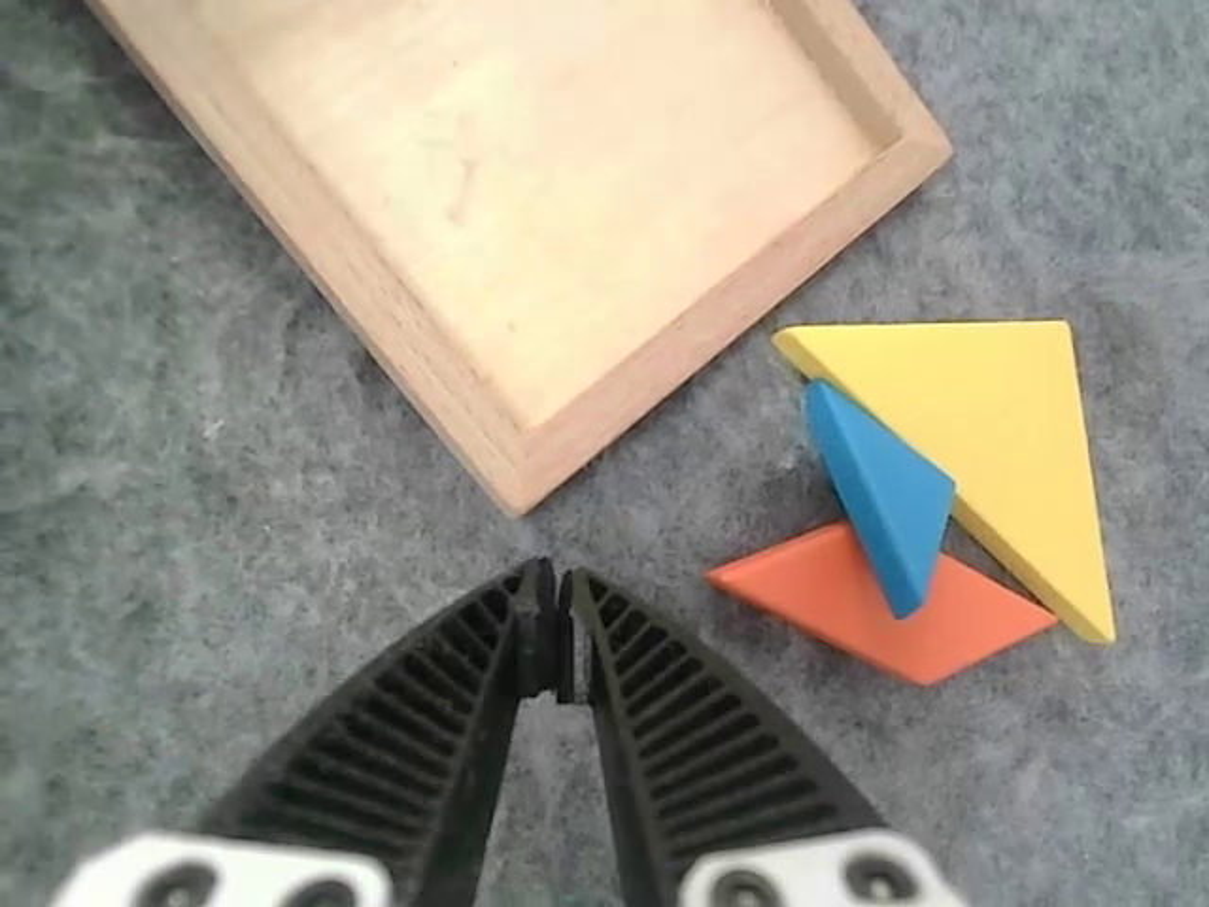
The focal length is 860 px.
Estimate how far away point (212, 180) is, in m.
0.147
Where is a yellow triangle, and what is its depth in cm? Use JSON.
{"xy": [990, 444], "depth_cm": 17.4}
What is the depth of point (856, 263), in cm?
18.1
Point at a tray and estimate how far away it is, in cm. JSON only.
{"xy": [548, 189], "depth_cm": 16.1}
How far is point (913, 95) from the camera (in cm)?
18.2
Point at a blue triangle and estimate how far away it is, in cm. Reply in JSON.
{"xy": [879, 494], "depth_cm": 15.8}
